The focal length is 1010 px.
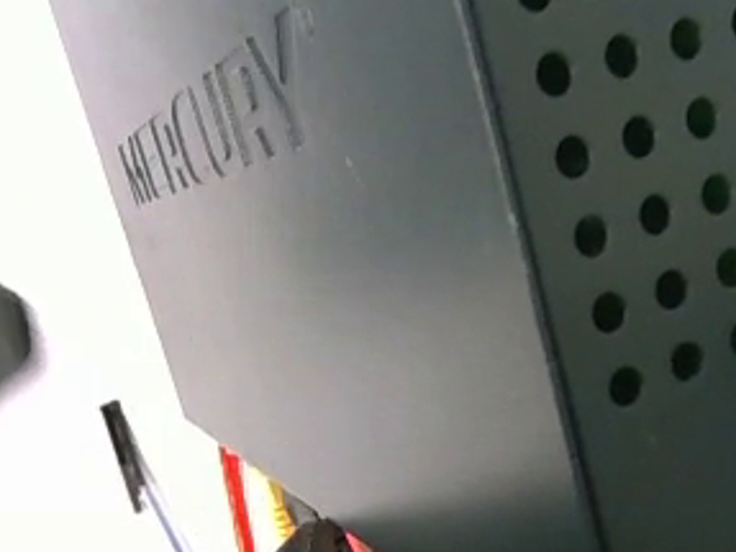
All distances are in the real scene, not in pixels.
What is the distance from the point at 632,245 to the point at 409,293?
22 mm

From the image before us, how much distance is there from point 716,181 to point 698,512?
0.075 feet

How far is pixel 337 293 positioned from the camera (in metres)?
0.100

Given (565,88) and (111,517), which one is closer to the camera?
(565,88)

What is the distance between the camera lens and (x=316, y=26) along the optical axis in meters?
0.086

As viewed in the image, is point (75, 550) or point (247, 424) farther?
point (75, 550)

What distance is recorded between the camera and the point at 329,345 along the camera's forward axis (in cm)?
10.7

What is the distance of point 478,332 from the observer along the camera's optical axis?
0.243 ft

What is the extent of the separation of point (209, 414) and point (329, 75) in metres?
0.104

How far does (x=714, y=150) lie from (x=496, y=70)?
1.6cm

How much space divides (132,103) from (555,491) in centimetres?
10.7

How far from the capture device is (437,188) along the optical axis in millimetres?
74

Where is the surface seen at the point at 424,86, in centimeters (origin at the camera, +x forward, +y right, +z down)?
(7.1, 0.4, -1.3)

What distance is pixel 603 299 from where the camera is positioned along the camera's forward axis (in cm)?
6.7

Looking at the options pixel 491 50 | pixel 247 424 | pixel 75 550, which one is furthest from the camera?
pixel 75 550

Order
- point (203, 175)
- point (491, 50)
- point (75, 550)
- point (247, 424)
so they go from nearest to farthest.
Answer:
point (491, 50), point (203, 175), point (247, 424), point (75, 550)

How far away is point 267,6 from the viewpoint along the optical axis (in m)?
0.095

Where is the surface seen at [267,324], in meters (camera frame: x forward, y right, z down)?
(0.126, -0.012, 0.006)

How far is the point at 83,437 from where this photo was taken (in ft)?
2.229

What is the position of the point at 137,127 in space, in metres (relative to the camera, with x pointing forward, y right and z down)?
(0.156, -0.034, -0.022)

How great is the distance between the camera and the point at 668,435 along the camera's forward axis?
6.8 centimetres

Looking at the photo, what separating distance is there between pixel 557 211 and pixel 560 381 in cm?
1.1

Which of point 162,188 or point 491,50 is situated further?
point 162,188
